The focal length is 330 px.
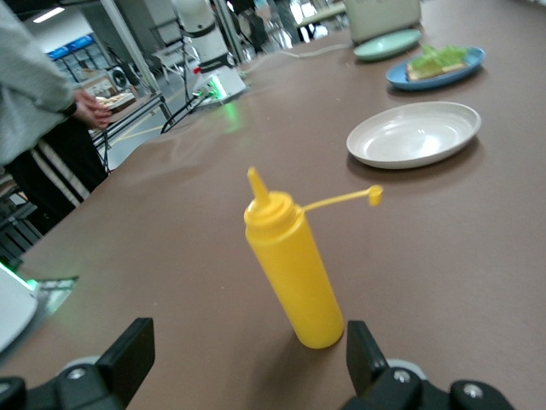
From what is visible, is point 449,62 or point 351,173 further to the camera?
point 449,62

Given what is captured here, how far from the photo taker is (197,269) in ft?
1.505

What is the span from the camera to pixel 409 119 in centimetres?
58.7

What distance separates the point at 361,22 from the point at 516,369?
4.196 ft

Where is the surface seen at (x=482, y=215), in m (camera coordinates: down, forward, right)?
(0.010, 0.359, 0.227)

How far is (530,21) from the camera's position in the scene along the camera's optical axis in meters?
0.816

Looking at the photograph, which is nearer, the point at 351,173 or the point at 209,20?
the point at 351,173

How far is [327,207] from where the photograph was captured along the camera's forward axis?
0.471 meters

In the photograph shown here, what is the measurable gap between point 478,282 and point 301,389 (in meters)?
0.184

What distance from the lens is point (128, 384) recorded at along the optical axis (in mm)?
123

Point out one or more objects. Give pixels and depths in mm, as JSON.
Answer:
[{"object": "person", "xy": [35, 112], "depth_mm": 912}, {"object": "beige plate", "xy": [413, 132], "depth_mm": 549}, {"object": "upright yellow squeeze bottle", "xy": [290, 266], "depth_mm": 244}]

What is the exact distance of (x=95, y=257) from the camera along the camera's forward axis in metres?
0.591

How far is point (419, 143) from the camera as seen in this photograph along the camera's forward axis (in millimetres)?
514

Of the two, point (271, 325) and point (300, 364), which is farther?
point (271, 325)

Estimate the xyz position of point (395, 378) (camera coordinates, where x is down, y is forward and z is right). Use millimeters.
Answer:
(54, 102, 37)

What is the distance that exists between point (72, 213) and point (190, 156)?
0.323 m

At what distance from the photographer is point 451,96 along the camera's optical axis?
0.630 meters

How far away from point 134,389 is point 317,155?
52.9 centimetres
